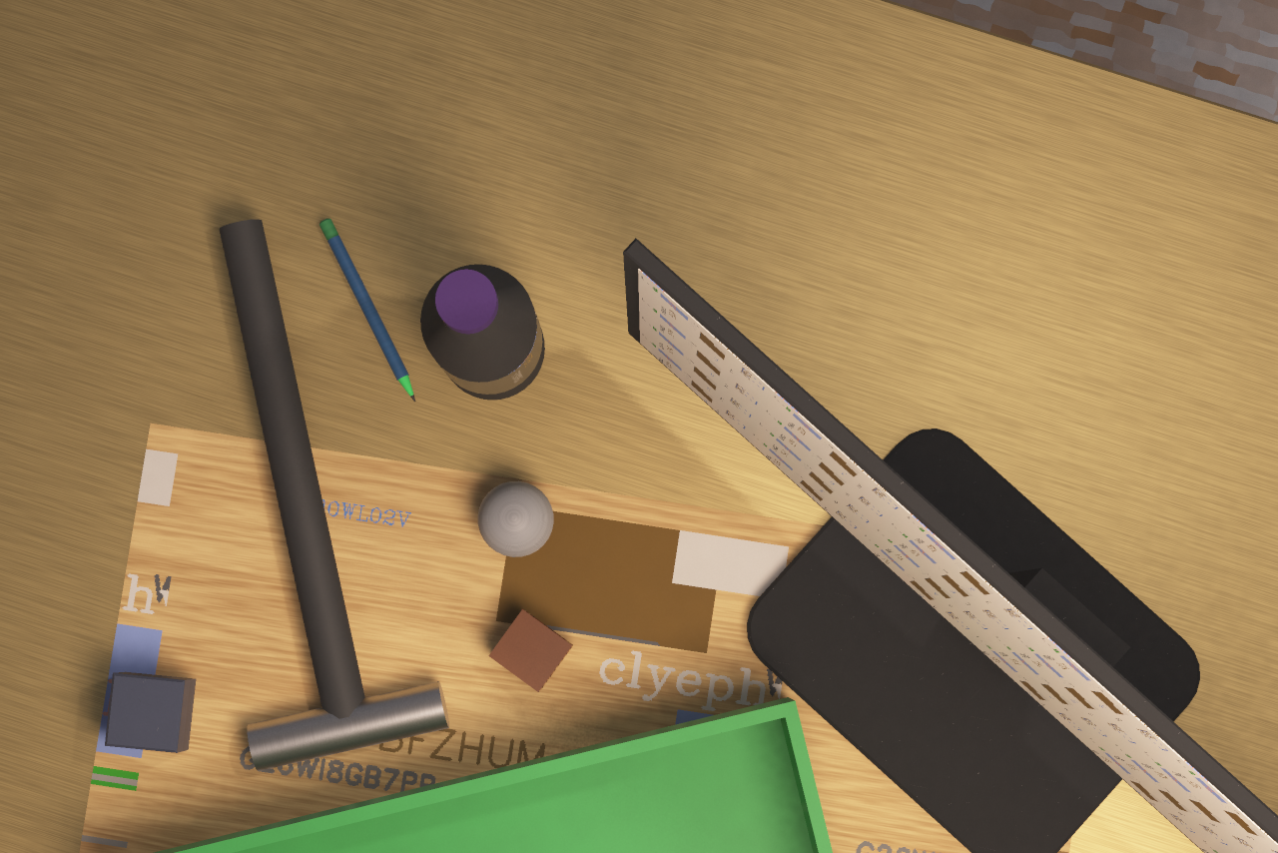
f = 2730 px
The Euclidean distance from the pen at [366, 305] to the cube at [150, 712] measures 26 centimetres.
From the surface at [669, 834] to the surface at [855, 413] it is 26 centimetres.
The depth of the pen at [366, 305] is 156 centimetres.
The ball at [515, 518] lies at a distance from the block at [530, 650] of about 7 centimetres.
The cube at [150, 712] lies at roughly 151 centimetres from the camera.
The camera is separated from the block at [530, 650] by 152 centimetres.
